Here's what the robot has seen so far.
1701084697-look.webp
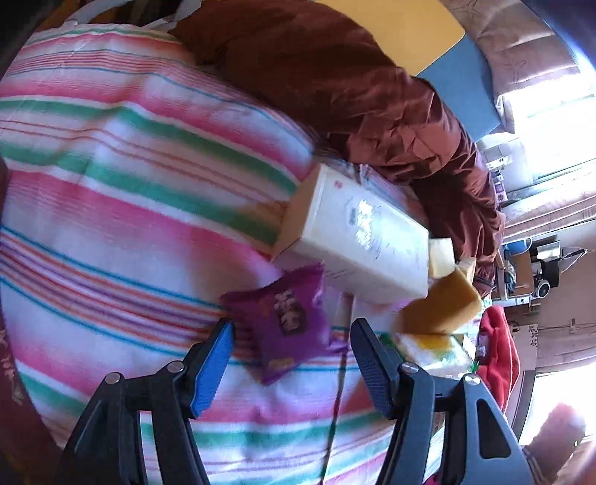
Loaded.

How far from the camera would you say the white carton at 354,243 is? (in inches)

4.9 inches

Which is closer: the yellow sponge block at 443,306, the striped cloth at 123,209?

the striped cloth

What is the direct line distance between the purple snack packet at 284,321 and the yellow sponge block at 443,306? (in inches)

6.7 inches

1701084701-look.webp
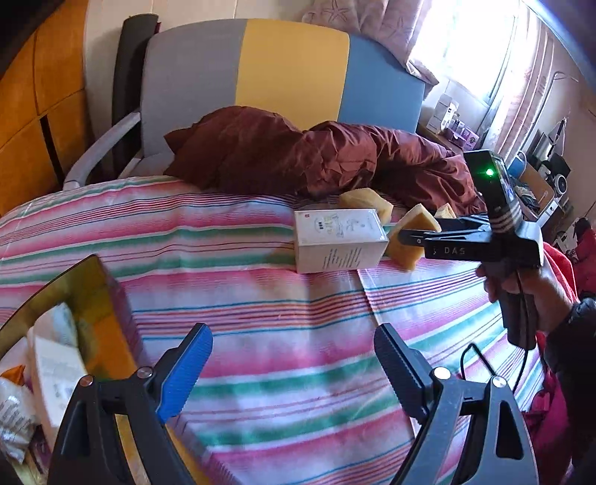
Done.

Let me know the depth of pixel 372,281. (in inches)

10.3 inches

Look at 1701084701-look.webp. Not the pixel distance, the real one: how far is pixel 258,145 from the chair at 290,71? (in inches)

23.5 inches

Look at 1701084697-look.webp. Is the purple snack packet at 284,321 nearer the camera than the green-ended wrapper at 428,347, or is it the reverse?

the purple snack packet

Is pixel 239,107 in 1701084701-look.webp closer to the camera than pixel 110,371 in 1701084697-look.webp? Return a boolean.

false

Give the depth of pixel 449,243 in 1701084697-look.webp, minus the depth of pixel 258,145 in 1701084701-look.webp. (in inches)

-2.9 inches

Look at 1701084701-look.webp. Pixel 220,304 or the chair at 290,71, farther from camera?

the chair at 290,71

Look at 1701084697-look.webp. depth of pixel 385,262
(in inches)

5.2 inches

